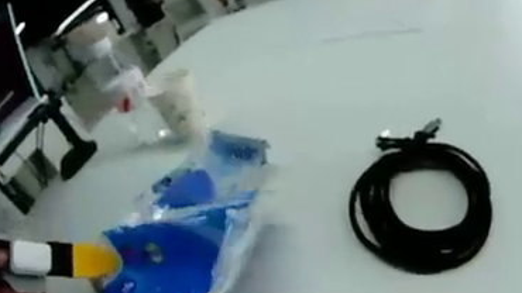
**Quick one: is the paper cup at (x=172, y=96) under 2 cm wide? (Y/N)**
N

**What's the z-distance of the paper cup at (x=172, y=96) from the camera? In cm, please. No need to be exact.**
35

